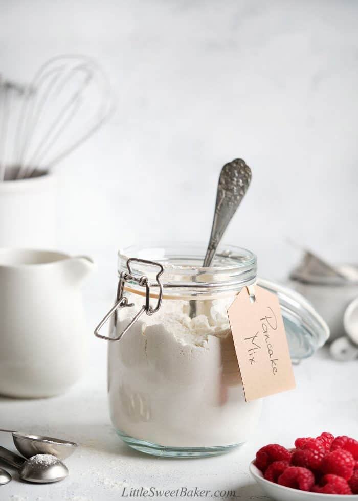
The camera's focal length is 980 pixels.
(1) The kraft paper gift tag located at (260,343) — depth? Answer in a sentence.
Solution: The kraft paper gift tag located at (260,343) sits 64.8 centimetres from the camera.
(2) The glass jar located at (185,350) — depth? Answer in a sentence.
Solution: The glass jar located at (185,350) sits 62.7 centimetres from the camera.
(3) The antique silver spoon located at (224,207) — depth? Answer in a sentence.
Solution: The antique silver spoon located at (224,207) sits 67.5 centimetres from the camera.
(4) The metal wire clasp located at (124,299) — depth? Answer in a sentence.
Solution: The metal wire clasp located at (124,299) sits 65.5 centimetres from the camera.
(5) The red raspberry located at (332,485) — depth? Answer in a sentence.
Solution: The red raspberry located at (332,485) sits 56.9 centimetres from the camera.
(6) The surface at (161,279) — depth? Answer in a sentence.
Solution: The surface at (161,279) sits 64.7 centimetres from the camera.
